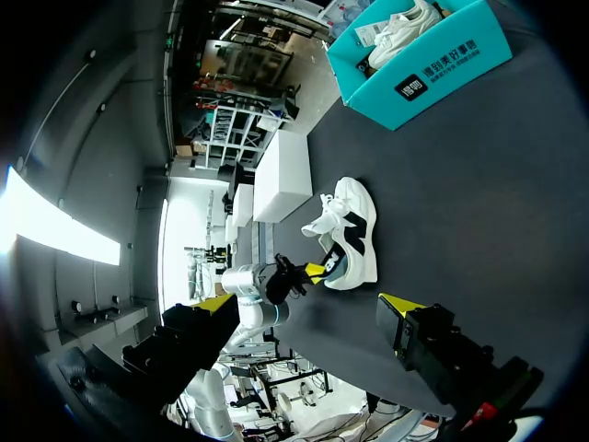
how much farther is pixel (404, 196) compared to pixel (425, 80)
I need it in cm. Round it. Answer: 15
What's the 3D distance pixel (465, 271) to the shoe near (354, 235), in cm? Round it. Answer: 26
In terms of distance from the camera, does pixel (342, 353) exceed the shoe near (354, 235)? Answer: Yes
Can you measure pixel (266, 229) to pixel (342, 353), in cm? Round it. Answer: 92
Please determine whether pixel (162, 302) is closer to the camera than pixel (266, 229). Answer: No
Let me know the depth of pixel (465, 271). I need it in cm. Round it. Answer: 25
